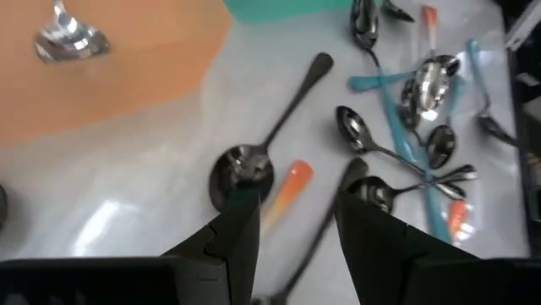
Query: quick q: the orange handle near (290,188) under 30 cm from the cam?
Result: Yep.
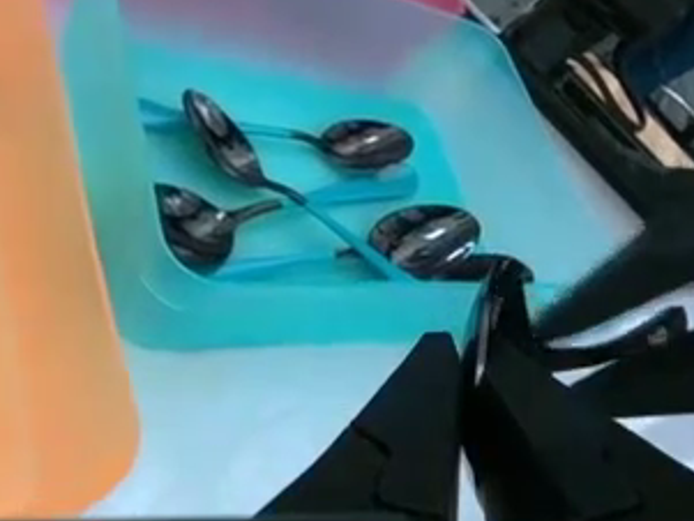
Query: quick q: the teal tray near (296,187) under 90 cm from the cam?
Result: Yep.
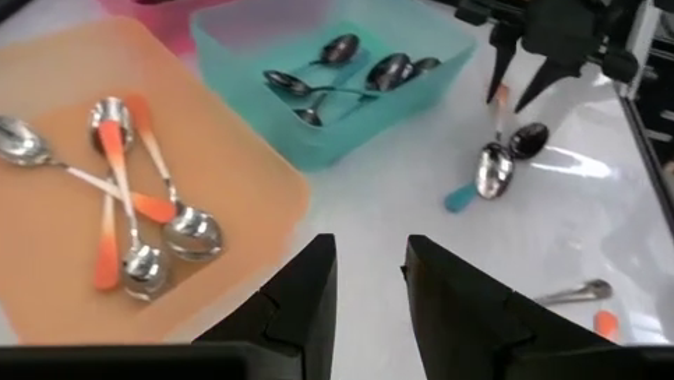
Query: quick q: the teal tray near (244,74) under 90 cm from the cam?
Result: Yep.
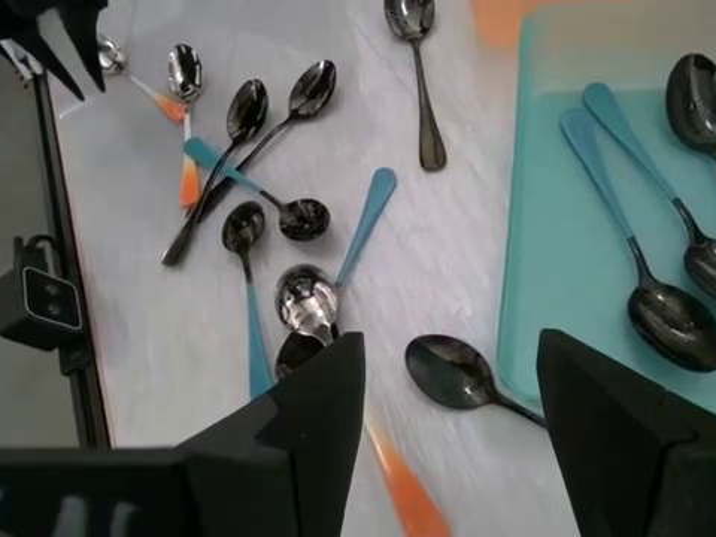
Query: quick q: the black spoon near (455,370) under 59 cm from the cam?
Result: Yep.
